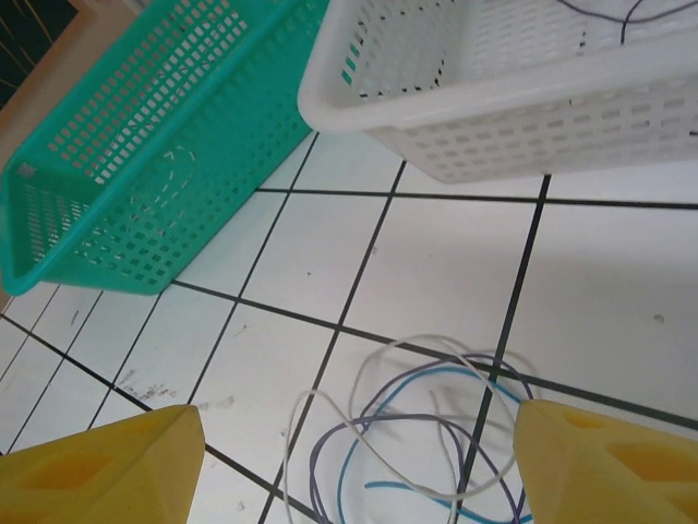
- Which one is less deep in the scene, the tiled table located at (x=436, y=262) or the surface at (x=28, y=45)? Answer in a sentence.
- That would be the tiled table located at (x=436, y=262).
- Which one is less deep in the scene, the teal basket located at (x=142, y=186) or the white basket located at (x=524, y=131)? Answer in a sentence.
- That would be the white basket.
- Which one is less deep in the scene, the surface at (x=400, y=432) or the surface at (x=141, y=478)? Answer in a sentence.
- That would be the surface at (x=141, y=478).
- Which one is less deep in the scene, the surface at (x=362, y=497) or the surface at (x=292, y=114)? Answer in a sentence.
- That would be the surface at (x=362, y=497).
